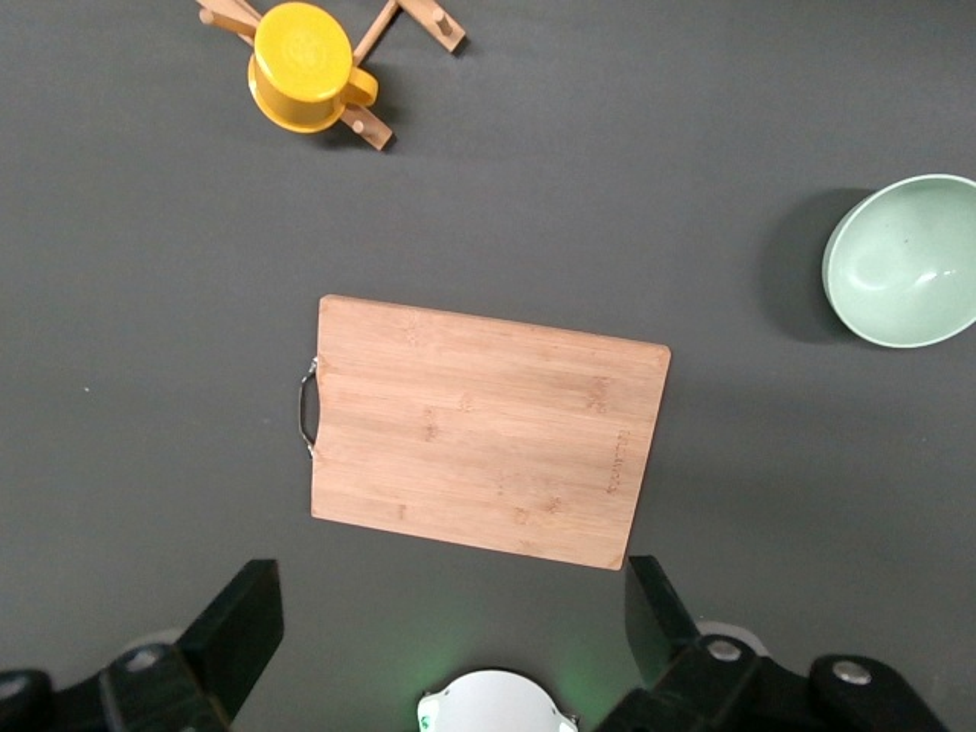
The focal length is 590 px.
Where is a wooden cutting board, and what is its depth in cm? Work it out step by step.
Pixel: (485, 433)
Edges: (320, 404), (645, 459)
Size in pixels = sqrt((645 - 320)^2 + (459 - 404)^2) = 330 px
True size: about 32.4 cm
Depth = focal length * true size / size in pixels = 590 * 32.4 / 330 = 57.9 cm
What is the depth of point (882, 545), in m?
0.58
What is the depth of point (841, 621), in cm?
60.7
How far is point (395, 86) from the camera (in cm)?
50.8
